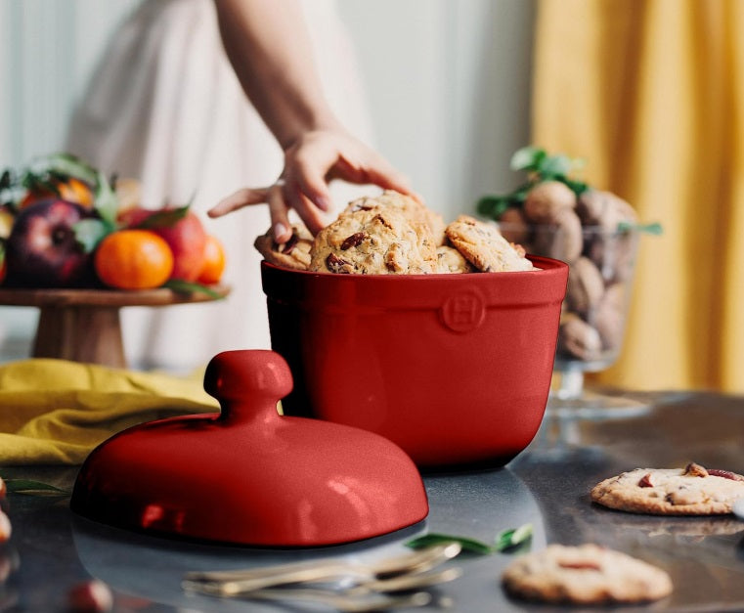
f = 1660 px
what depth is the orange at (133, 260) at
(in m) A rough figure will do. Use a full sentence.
Measured from the camera, the orange at (133, 260) is 1.37m away.
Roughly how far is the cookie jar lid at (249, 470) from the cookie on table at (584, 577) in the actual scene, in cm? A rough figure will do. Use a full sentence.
In the real scene, the cookie jar lid at (249, 470) and the cookie on table at (584, 577) are separated by 18cm, point to point.
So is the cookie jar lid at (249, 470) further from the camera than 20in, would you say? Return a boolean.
True
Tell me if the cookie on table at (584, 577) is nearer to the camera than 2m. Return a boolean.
True
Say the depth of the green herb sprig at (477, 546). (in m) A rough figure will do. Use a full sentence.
Seen from the camera, the green herb sprig at (477, 546) lies at a depth of 0.81m.
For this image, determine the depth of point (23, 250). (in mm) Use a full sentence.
The distance from the camera to point (23, 250) is 1397mm.
